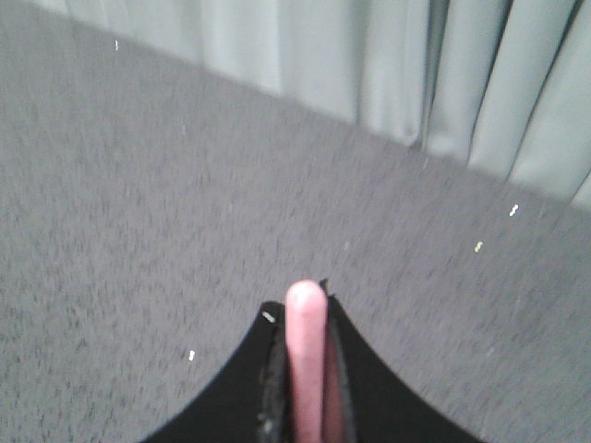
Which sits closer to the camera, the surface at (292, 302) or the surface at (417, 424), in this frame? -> The surface at (417, 424)
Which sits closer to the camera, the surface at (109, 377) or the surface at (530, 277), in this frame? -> The surface at (109, 377)
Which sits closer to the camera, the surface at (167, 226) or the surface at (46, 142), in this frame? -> The surface at (167, 226)
